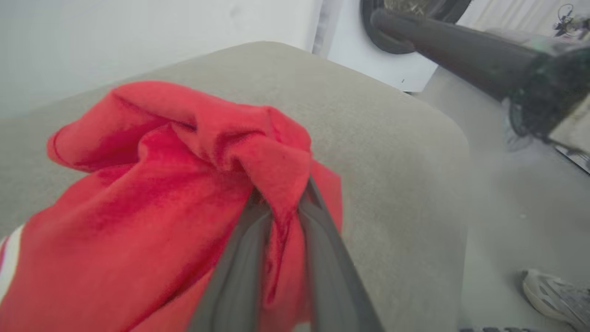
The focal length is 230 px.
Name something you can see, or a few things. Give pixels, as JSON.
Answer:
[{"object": "white appliance", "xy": [369, 51]}]

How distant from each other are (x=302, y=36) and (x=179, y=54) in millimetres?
588

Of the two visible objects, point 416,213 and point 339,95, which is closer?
point 416,213

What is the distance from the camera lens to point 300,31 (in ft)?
3.099

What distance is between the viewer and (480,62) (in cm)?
10.5

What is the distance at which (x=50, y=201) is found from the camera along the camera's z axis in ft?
0.515

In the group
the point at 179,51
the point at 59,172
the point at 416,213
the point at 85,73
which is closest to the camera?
the point at 59,172

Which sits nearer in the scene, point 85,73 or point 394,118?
point 394,118

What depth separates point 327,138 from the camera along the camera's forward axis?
0.935 ft

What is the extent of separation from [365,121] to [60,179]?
0.328 metres

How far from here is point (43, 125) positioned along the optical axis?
0.206 metres

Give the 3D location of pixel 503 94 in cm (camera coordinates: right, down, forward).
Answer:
(9.9, -3.0, 10.3)

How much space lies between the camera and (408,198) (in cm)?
24.0

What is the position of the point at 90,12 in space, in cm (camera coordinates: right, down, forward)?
(-36.0, -26.0, 38.2)

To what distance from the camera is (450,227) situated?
0.224m

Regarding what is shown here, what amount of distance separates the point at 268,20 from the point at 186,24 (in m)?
0.314

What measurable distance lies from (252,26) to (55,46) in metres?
0.502

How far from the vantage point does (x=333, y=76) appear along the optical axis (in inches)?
16.66
